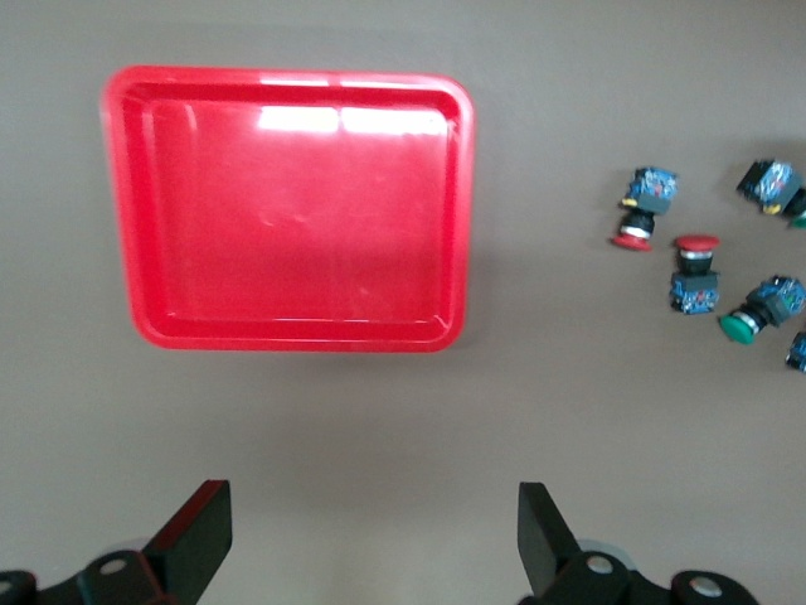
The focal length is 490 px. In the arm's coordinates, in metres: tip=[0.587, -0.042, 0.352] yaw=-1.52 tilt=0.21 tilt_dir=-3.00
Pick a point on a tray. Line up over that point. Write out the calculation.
Tray: at (295, 202)
Going straight down, the gripper lands at: (388, 267)
Offset right in the image ≈ -0.091 m
Offset up in the image ≈ 0.069 m
Image right, in the arm's axes = (cos(yaw), sin(yaw)) = (cos(-1.52), sin(-1.52)) = (0.051, -0.999)
Image up, in the arm's axes = (-sin(yaw), cos(yaw)) = (0.999, 0.051)
Move = offset right × image right + offset up × image up = -0.091 × (0.051, -0.999) + 0.069 × (0.999, 0.051) = (0.064, 0.094) m
Goal = tip + move = (0.587, -0.042) + (0.064, 0.094) = (0.651, 0.052) m
Distance to move = √(0.064² + 0.094²) = 0.114 m
Lined up already (within 0.02 m)? 0.114 ≥ 0.02, so no
